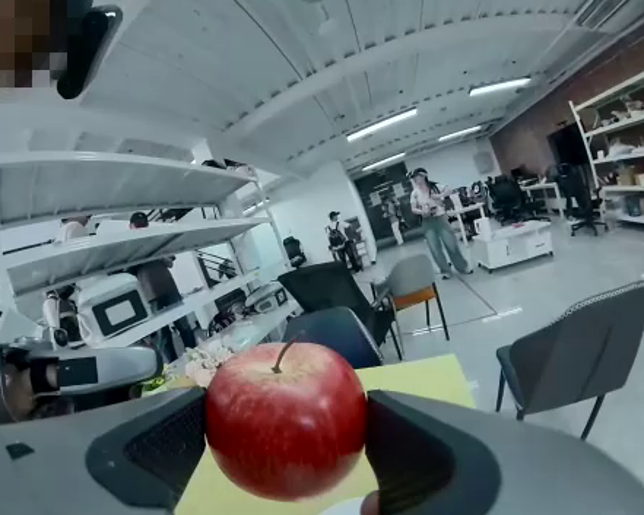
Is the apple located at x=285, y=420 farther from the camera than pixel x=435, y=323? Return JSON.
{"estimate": false}
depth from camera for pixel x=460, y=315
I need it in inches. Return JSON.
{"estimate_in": 77.8}
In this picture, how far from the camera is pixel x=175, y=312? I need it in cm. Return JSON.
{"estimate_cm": 89.3}
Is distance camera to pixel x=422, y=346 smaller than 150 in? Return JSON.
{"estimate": true}
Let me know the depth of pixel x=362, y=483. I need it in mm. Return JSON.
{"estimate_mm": 224}
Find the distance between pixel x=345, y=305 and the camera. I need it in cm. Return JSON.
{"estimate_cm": 128.0}
